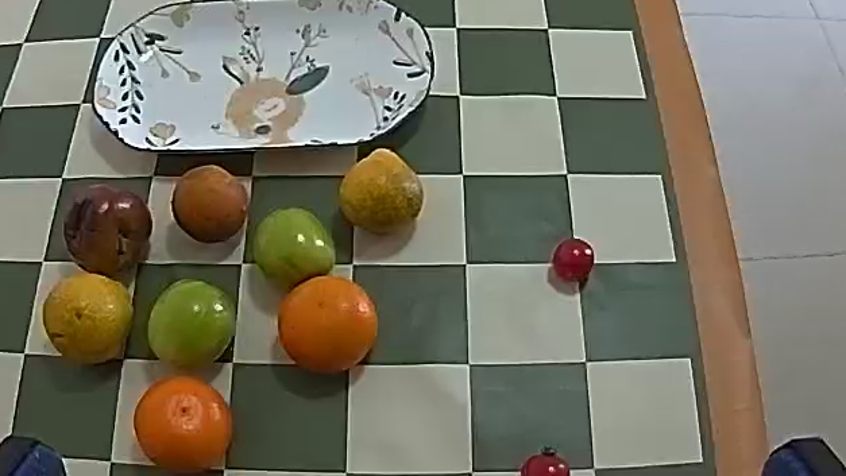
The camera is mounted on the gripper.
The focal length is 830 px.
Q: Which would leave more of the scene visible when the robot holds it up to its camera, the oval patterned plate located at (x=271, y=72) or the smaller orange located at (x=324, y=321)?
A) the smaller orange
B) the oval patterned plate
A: A)
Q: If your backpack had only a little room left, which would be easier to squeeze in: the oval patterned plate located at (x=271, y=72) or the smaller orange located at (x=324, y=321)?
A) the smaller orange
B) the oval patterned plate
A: A)
